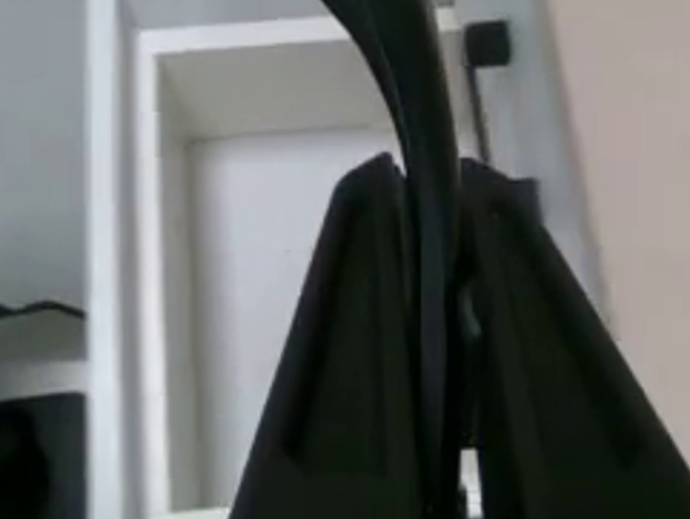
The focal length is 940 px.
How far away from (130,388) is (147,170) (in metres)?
0.136

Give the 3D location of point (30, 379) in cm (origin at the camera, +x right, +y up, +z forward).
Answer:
(-26.5, -10.1, 79.4)

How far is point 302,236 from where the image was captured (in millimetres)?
698

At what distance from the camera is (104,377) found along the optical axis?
1.632ft

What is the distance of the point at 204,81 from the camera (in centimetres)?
64.0

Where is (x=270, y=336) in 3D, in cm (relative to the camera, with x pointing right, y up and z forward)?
(-5.4, -5.5, 67.7)

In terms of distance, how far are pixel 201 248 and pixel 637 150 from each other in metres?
0.460

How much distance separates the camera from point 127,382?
0.509m

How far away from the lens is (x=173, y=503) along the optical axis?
533 mm

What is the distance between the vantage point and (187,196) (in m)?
0.701

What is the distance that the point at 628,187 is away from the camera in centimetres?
27.9

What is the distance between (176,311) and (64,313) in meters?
0.279

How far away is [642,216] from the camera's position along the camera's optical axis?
276 millimetres

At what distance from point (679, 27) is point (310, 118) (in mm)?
433

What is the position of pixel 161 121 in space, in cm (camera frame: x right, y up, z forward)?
(-11.7, 8.8, 59.4)

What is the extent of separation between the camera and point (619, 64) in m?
0.290
